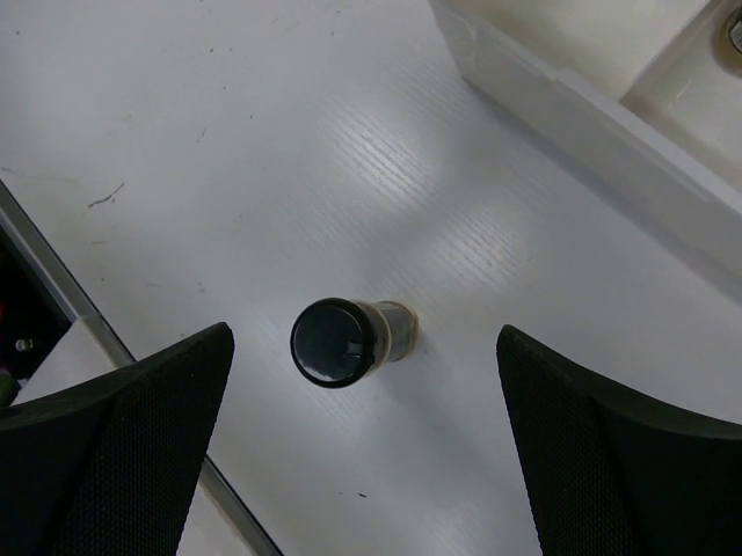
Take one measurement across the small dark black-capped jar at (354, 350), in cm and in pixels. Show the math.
True size ≈ 3.6 cm
Opposite edges: (354, 300), (354, 382)
Size in the image = 382 - 300 = 82 px
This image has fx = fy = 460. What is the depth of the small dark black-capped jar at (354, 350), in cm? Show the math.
Distance from the camera = focal length * true size / size in the image = 460 * 3.6 / 82 = 20.2 cm
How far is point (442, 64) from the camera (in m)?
0.304
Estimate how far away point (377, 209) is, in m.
0.311
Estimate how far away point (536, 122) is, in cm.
26.4
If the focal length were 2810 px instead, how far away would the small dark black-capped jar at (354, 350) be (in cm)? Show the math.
Distance from the camera = focal length * true size / size in the image = 2810 * 3.6 / 82 = 123.4 cm
